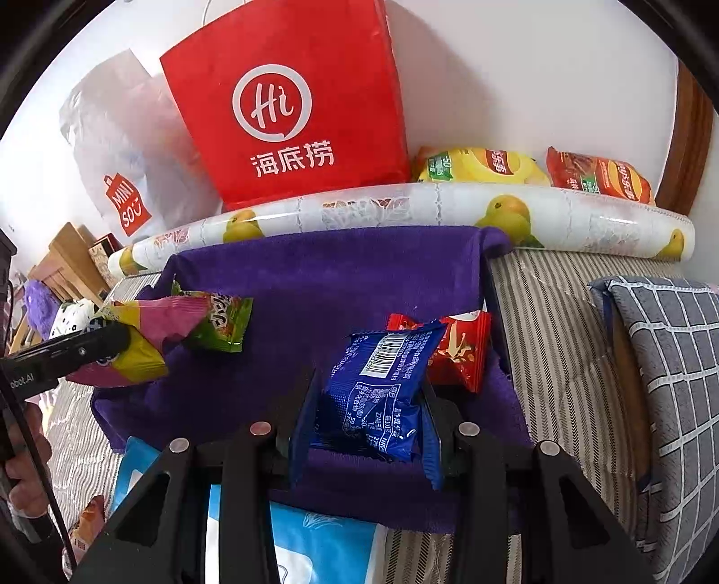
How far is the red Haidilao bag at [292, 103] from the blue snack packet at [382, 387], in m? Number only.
0.244
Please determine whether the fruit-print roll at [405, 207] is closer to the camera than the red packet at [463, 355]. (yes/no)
No
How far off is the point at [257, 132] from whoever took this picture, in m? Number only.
0.221
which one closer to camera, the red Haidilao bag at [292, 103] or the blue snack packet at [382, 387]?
blue snack packet
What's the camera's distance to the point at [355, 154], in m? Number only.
0.233
